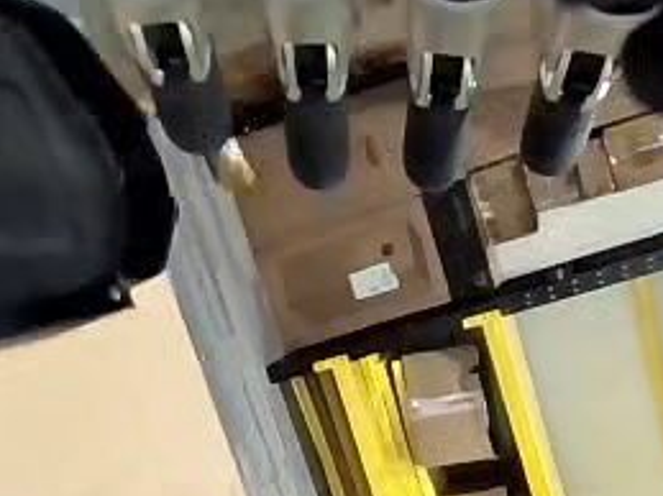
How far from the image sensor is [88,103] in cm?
49.7

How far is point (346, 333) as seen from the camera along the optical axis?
1.723 meters

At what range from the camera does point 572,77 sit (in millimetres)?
199

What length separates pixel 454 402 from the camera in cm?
162.5

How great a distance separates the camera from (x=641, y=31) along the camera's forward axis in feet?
0.278

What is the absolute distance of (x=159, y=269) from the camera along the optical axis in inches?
20.82

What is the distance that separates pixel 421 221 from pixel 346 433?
47.5 cm

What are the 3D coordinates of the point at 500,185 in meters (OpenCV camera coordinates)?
(0.358, -0.127, 1.705)

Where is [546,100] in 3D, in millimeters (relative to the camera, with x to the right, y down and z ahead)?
(56, -37, 212)

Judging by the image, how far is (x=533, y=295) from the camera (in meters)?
1.608

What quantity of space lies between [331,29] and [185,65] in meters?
0.029

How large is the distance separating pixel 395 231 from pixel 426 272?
0.107 metres

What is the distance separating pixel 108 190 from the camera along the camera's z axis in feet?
1.644

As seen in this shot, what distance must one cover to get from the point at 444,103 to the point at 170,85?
57mm

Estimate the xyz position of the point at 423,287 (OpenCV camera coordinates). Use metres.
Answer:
(0.199, 0.085, 1.695)

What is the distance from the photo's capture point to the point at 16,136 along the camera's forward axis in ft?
1.431
